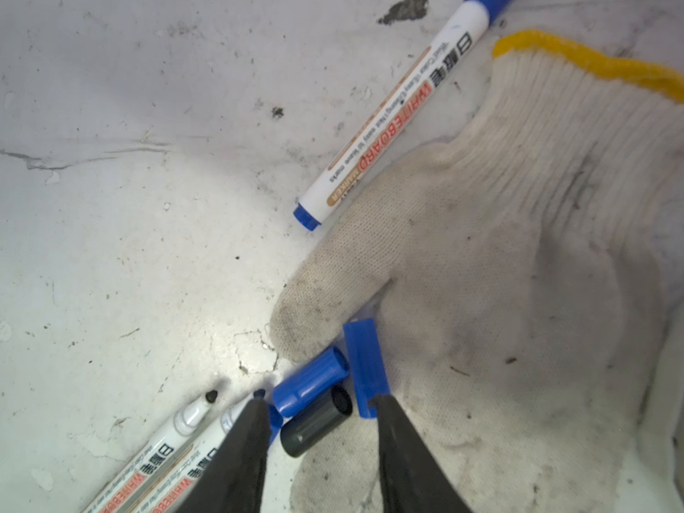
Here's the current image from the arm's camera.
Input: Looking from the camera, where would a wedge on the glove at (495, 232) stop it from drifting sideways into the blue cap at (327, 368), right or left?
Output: left
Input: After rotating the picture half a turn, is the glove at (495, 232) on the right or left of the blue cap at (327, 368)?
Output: left
